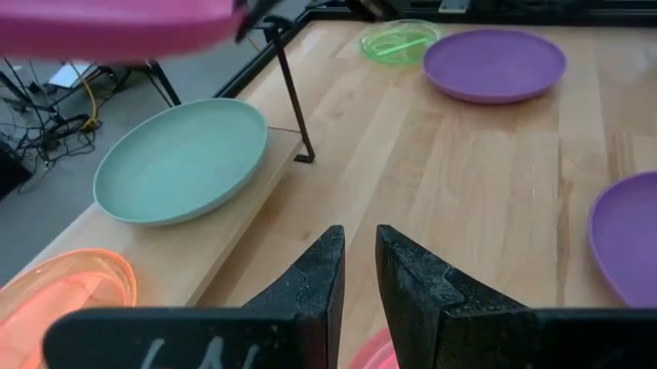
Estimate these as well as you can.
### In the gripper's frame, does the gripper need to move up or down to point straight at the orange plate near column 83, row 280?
Shift down.

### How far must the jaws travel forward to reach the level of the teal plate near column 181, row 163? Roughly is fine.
28cm from the fingertips.

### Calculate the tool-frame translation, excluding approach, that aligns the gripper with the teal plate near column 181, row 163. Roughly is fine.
Move the gripper 19cm left and 5cm down.

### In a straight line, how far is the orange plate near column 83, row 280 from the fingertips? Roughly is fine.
32cm away.

